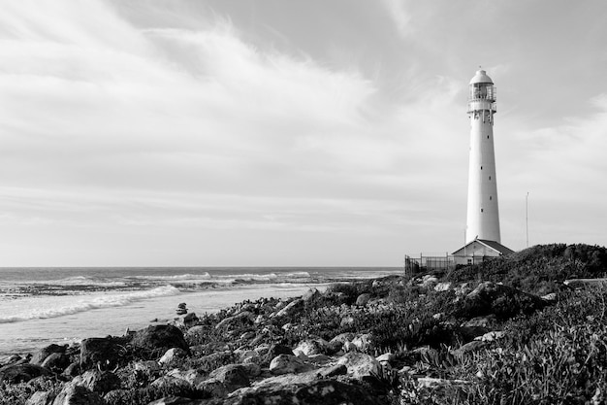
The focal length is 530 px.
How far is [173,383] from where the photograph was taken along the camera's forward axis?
595 centimetres

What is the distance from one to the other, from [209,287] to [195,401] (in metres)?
53.3

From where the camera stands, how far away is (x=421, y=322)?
33.1ft

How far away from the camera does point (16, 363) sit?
12844 millimetres

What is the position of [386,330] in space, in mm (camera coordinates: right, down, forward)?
(1612, 2488, 10219)

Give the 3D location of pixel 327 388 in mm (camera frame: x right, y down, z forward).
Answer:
(203, 1594, 4500)

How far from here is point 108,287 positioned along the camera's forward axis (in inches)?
2259

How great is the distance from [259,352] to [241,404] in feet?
16.7

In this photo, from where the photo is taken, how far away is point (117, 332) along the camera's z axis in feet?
71.0

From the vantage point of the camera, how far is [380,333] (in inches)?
404

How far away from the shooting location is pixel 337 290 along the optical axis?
2284cm

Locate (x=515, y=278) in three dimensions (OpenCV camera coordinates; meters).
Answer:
(8.72, 3.11, 21.64)

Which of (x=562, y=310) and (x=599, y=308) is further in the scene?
(x=562, y=310)

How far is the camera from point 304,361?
8.32 meters

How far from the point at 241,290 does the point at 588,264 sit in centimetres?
3317

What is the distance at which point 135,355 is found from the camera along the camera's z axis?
12.4 meters

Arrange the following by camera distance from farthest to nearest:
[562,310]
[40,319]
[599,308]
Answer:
[40,319]
[562,310]
[599,308]

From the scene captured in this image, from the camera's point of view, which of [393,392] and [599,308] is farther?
[599,308]

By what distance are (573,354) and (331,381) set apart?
82.3 inches

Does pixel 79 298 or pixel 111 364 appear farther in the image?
pixel 79 298

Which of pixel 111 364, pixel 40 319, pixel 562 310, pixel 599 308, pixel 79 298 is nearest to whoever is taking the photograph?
pixel 599 308

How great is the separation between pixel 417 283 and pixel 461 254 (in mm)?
15030

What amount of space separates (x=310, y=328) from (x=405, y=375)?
9.02 meters
